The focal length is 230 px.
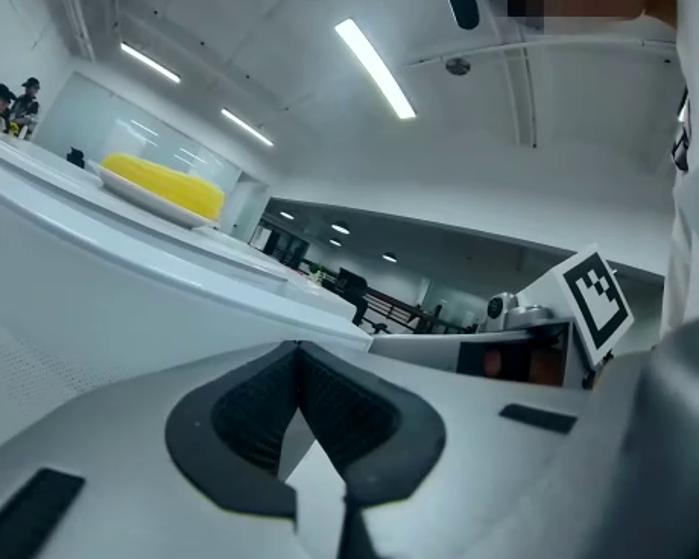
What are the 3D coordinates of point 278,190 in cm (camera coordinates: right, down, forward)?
(-163.4, -209.1, 493.8)

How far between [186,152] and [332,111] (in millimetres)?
3207

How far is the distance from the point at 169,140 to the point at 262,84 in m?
2.297

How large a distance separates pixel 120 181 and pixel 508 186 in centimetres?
352.6

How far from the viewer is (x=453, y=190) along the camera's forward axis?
9.851 feet

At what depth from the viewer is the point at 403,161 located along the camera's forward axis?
340.7 cm

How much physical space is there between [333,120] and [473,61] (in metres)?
2.732

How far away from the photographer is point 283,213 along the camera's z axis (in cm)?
516.9

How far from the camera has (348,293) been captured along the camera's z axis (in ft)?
6.597

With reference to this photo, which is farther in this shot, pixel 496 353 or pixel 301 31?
pixel 301 31

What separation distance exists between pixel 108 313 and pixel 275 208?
552.9 cm

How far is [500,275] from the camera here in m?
5.184

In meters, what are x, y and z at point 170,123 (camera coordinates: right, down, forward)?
(-3.554, -3.103, 3.032)

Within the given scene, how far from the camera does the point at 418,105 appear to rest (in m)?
2.761

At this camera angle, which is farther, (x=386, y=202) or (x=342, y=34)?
(x=386, y=202)

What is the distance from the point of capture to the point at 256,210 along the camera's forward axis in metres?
4.755

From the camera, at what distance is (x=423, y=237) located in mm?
5258

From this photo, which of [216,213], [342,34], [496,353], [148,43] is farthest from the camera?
[148,43]

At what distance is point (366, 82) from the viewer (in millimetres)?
2621

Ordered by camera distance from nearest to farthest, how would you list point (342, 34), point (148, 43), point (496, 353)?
point (496, 353), point (342, 34), point (148, 43)

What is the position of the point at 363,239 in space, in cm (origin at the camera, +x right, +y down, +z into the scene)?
(35.3, -93.3, 538.9)

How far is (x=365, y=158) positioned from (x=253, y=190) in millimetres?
2764

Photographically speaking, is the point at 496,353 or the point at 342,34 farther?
the point at 342,34
